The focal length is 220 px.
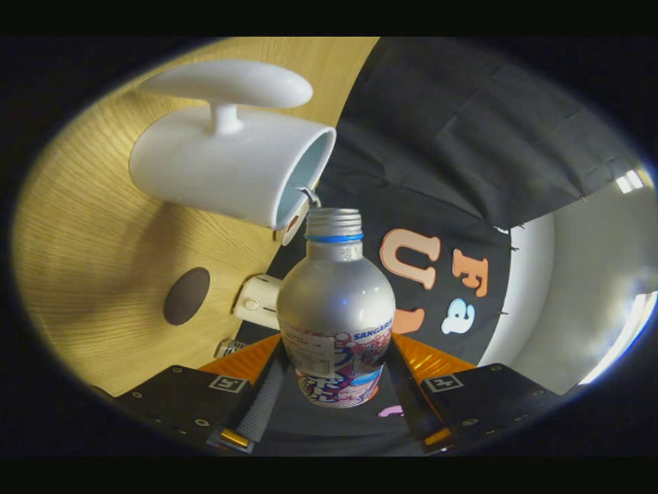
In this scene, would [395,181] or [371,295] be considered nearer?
[371,295]

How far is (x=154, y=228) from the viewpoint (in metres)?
0.139

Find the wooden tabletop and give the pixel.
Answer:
(92, 254)

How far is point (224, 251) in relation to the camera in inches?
12.47

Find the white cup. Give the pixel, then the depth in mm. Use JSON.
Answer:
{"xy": [229, 165], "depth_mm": 82}

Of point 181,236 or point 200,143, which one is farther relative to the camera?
point 181,236

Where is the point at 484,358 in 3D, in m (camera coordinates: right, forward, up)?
(1.195, 1.191, -0.960)

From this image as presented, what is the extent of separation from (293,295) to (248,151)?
0.075 m

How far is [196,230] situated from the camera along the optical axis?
21.2 centimetres

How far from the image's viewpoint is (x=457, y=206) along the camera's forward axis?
3.127ft

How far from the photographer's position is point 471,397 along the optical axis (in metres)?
0.051

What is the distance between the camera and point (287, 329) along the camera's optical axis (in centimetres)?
10.2

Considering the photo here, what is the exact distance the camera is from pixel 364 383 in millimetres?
108

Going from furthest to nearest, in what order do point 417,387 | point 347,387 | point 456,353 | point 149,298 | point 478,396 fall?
point 456,353
point 149,298
point 347,387
point 417,387
point 478,396

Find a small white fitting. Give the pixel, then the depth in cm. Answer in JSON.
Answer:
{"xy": [257, 300], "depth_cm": 50.5}

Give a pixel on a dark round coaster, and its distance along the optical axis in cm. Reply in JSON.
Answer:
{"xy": [186, 296], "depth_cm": 24.3}

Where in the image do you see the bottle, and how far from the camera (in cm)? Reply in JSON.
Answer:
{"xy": [336, 309], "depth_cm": 9.2}

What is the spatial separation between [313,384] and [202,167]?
14.3 centimetres

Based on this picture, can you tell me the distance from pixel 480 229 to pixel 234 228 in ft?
3.720

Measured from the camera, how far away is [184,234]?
19.1 cm

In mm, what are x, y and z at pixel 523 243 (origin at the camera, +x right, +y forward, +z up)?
(1604, 1334, 60)

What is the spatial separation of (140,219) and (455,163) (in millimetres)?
986
